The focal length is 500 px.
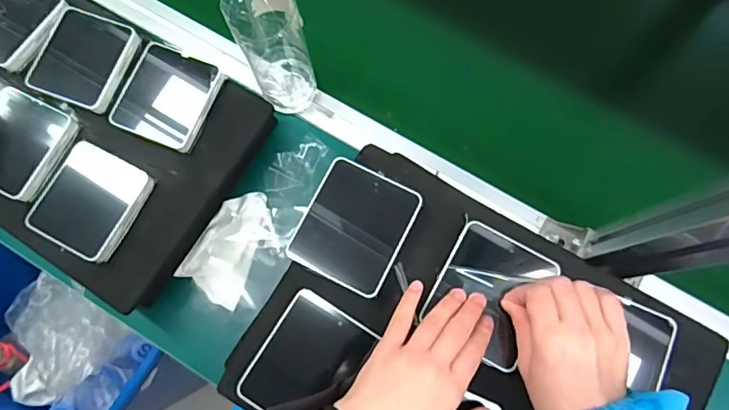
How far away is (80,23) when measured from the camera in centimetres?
53.2

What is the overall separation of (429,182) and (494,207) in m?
0.151

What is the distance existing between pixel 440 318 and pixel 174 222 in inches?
11.25

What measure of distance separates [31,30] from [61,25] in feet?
0.111

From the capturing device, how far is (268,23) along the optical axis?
50.2 cm

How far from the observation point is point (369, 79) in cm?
59.0

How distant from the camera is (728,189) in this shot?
308 mm

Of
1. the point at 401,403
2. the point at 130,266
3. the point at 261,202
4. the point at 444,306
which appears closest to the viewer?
the point at 401,403

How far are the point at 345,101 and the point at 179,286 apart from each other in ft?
0.931

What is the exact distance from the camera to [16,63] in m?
0.530

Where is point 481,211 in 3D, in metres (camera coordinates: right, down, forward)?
(0.104, 0.006, 0.442)

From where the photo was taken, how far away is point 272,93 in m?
0.583

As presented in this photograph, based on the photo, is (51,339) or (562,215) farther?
(51,339)

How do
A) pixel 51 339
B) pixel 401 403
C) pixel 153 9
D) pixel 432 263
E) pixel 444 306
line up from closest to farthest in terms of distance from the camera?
pixel 401 403 < pixel 444 306 < pixel 432 263 < pixel 51 339 < pixel 153 9

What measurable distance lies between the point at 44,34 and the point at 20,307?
0.440 m

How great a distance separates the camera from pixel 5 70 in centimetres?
52.9

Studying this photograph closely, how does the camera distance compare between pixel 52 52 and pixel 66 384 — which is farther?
pixel 66 384

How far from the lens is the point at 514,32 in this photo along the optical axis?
4.166ft

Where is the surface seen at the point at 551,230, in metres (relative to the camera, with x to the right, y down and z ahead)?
(0.207, 0.029, 0.553)

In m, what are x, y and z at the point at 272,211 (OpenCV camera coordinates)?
(-0.101, 0.008, 0.549)

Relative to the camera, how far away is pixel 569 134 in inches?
22.72

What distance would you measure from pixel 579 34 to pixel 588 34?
30 mm

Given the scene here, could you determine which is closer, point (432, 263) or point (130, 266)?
point (432, 263)
